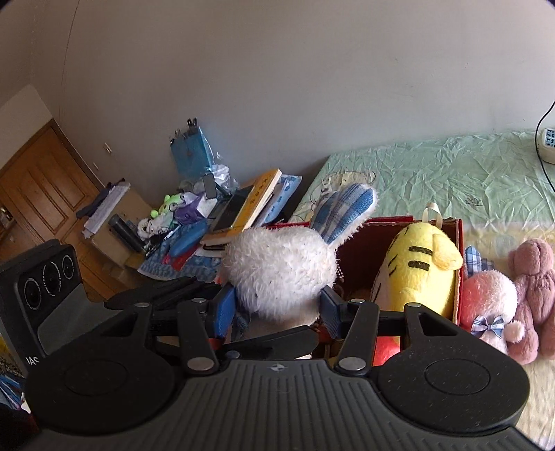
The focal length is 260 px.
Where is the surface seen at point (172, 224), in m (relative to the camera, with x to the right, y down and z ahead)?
(-0.419, -0.004, 0.967)

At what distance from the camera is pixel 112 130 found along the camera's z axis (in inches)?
48.18

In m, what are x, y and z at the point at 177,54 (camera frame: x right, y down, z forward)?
(-0.336, -0.565, 0.670)

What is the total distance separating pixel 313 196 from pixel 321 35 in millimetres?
391

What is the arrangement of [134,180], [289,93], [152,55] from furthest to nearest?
[134,180] → [152,55] → [289,93]

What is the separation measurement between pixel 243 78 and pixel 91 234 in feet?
3.209

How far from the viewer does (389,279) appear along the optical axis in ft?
0.613

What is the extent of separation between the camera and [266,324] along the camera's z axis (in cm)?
13.1

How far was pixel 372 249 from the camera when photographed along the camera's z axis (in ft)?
0.958

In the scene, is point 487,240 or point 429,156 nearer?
point 487,240

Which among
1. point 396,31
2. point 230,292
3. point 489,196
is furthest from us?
point 396,31

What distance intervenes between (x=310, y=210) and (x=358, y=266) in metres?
0.267

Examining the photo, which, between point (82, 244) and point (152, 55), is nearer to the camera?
point (152, 55)

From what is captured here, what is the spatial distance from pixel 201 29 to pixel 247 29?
16.2 centimetres

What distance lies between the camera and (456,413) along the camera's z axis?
3.3cm

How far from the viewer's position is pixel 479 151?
411 mm

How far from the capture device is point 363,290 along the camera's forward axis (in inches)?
11.65

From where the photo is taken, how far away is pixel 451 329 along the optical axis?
64mm

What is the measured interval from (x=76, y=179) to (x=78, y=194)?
5.90 inches

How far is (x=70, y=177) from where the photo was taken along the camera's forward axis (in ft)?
6.104

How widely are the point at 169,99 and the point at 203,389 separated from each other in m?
1.038

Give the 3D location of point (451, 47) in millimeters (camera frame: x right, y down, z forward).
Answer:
(357, -366, 346)

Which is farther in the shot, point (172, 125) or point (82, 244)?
point (82, 244)
